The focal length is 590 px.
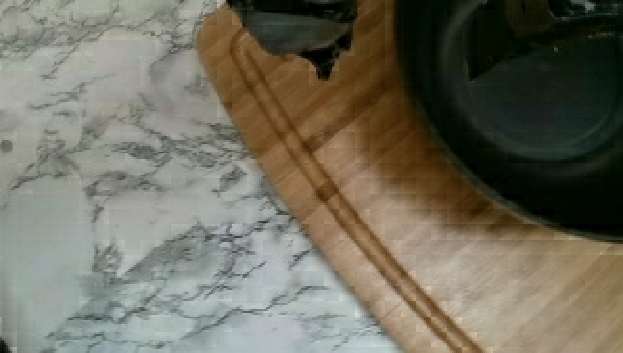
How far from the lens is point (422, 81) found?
0.27m

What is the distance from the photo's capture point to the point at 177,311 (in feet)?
0.96

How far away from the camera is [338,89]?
0.29 m

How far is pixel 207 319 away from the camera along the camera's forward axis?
0.29 m

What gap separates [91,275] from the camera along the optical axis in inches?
11.61

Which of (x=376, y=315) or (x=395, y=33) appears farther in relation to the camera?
(x=376, y=315)

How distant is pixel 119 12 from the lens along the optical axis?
1.021 feet

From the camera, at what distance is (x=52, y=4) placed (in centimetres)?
31.1

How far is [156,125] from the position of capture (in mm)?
304

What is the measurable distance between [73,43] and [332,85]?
14.0cm

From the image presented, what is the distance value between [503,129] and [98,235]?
0.679ft

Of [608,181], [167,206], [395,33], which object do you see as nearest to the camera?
[395,33]

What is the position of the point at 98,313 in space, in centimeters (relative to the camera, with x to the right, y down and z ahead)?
(-10.6, 6.8, 29.3)

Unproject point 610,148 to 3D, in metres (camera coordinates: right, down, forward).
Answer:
(0.142, -0.013, 0.287)

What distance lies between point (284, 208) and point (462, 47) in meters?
0.12

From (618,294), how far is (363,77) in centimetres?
15.9

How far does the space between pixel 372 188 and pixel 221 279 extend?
8.8cm

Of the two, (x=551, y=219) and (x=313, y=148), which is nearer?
(x=551, y=219)

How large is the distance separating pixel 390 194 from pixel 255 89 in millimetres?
83

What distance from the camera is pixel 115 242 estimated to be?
11.69 inches

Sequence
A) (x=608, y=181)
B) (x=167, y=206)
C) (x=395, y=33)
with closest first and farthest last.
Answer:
(x=395, y=33), (x=608, y=181), (x=167, y=206)

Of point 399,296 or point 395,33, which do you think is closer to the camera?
point 395,33

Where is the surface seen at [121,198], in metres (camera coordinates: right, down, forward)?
(-0.097, 0.011, 0.300)
